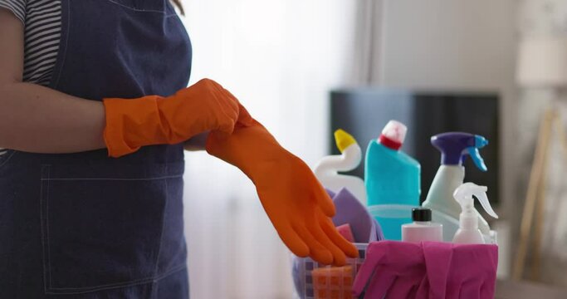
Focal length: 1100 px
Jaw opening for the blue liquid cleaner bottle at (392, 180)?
Something like 0.09 m.
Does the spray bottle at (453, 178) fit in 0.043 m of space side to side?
No
